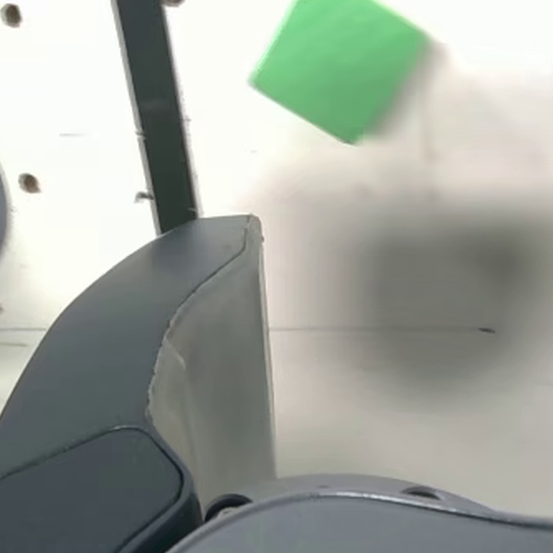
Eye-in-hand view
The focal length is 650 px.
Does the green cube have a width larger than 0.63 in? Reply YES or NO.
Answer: YES.
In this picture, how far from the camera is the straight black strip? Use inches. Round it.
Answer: Approx. 10 in.
